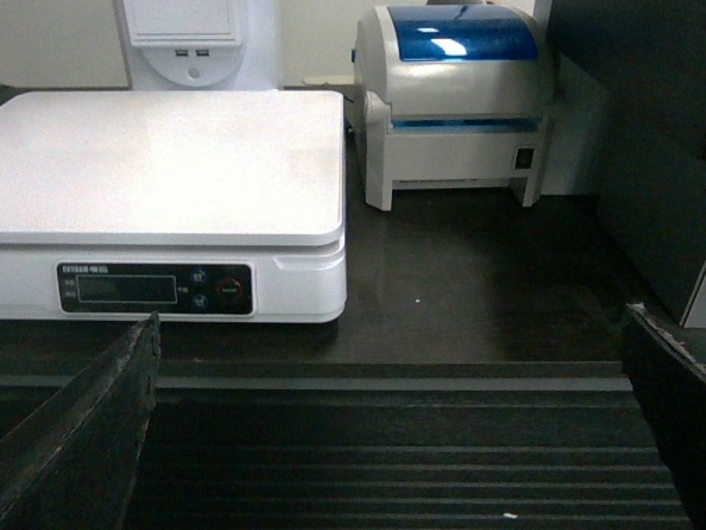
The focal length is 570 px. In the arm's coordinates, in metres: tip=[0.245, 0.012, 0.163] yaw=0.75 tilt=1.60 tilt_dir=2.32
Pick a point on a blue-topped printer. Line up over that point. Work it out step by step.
Blue-topped printer: pixel (452, 106)
Spot straight below the gripper: below the picture
Error right in the picture: about 0.090 m
Error up in the picture: about 0.404 m
Picture right, in the arm's axes = (cos(yaw), sin(yaw)) = (cos(0.75), sin(0.75)) = (0.732, 0.682)
Picture up, in the arm's axes = (-sin(yaw), cos(yaw)) = (-0.682, 0.732)
Move = error right * picture right + error up * picture up = 0.090 * (0.732, 0.682) + 0.404 * (-0.682, 0.732) = (-0.210, 0.357) m
Target = tip + move = (0.245, 0.012) + (-0.210, 0.357) = (0.035, 0.369) m
Length of the move = sqrt((-0.210)^2 + 0.357^2) = 0.414 m
Already lined up (within 0.02 m)? 0.414 >= 0.02, so no
